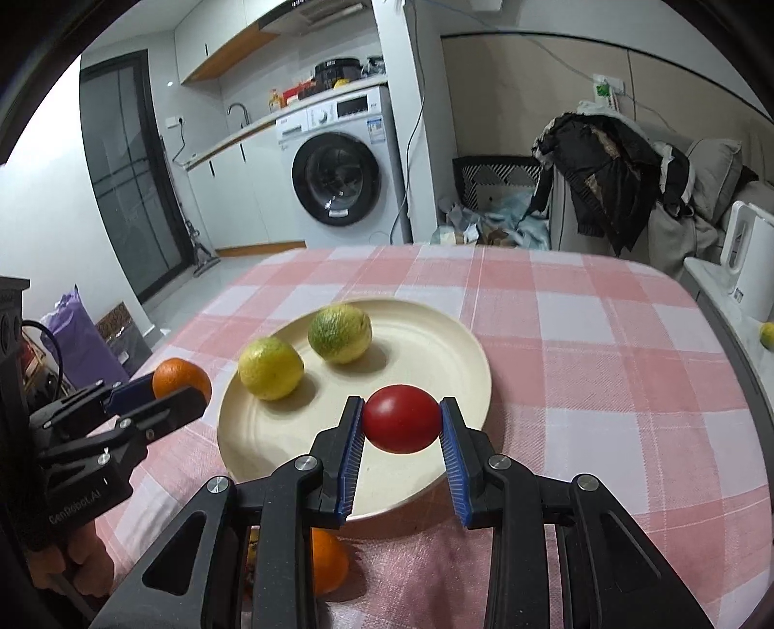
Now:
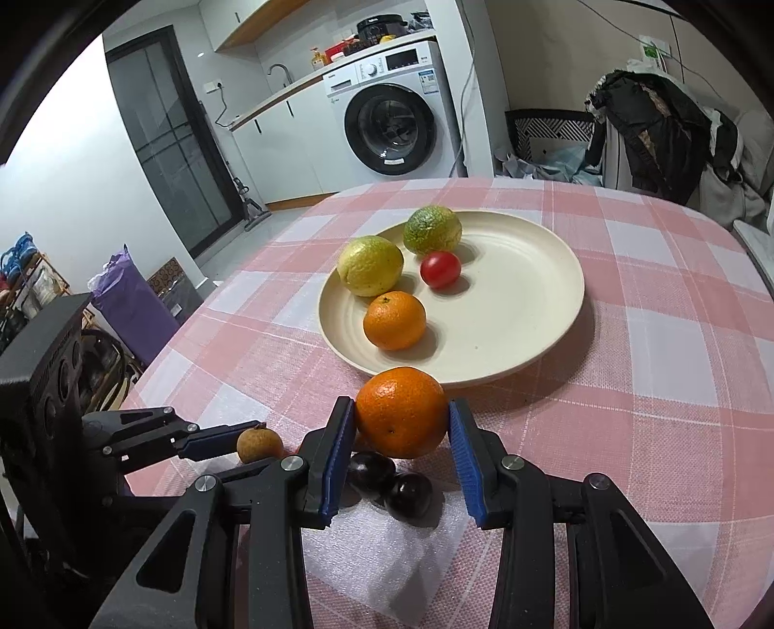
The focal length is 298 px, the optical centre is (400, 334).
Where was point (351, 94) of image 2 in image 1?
[300, 142]
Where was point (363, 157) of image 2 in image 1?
[308, 208]
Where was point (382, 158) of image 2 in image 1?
[327, 210]
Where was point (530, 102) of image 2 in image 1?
[479, 149]
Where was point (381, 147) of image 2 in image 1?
[327, 197]
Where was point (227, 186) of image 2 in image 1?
[179, 228]
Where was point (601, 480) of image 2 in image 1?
on the gripper
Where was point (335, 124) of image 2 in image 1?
[283, 172]
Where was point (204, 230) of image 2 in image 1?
[155, 273]
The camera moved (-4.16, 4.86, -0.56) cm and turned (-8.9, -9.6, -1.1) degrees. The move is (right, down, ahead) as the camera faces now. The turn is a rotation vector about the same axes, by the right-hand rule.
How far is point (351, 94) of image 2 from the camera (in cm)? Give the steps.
Match in image 1: (300, 142)
Lens distortion: too large to triangulate
Estimated depth ≈ 144.6 cm
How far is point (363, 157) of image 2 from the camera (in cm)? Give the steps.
Match in image 1: (308, 208)
Lens distortion: too large to triangulate
Estimated depth ≈ 166.8 cm
